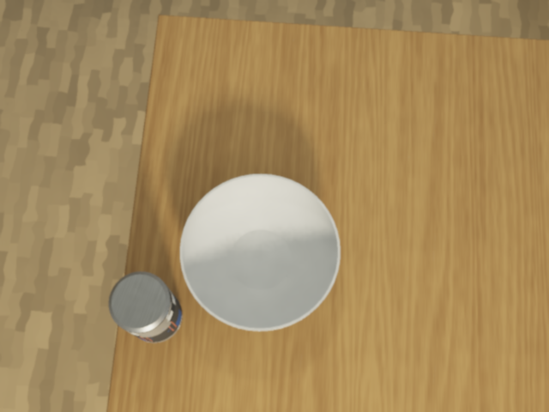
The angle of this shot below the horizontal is 73°.
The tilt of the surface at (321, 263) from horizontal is 39°.
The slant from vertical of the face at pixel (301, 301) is 50°.
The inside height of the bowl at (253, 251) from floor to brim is 54 mm.
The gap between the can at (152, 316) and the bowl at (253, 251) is 19 mm.
